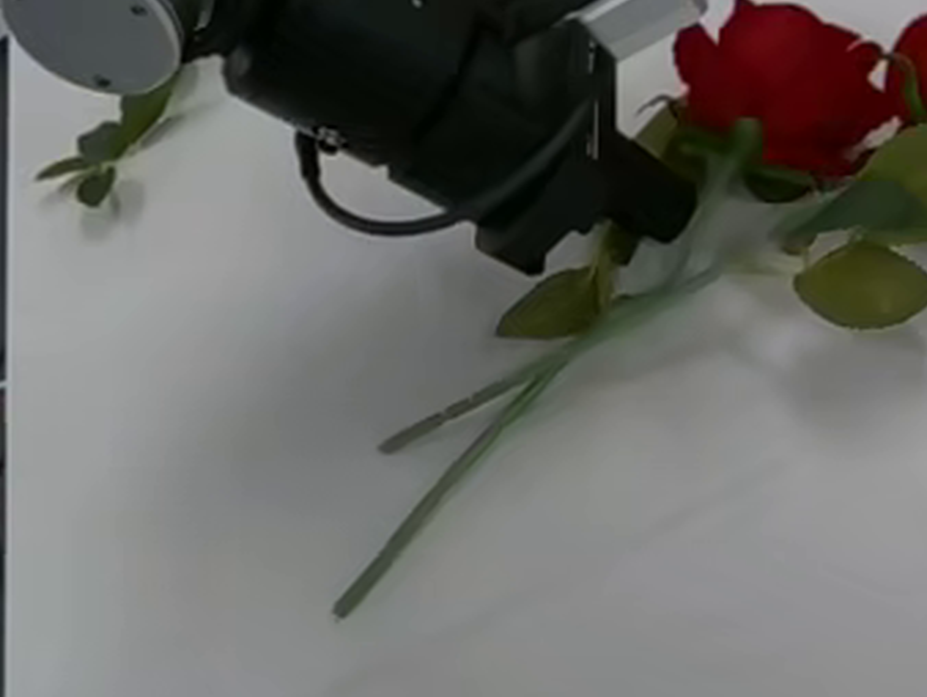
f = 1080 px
the leaf at (857, 286) real width (mm) = 37
the rose at (815, 97) z-depth (mm) = 420
the leaf at (857, 286) distance from viewpoint (mm) = 386
